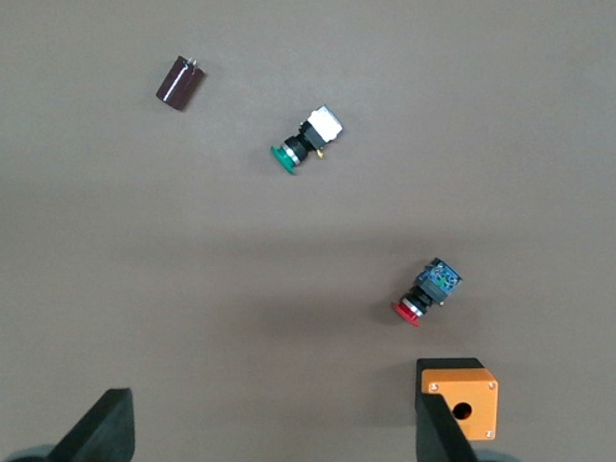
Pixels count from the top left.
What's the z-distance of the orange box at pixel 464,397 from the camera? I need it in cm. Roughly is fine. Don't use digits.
fifty-three centimetres
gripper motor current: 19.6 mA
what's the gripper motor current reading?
19.6 mA
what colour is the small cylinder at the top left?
It's dark brown.
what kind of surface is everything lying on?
A plain, flat grey-beige surface.
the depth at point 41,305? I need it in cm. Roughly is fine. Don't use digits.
fifty-eight centimetres
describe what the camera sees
A top-down view of a plain surface with a dark cylindrical part, two push-button-style components and an orange and black box, with dark gripper fingers at the bottom edge.
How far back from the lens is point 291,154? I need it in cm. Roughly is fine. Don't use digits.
fifty-two centimetres
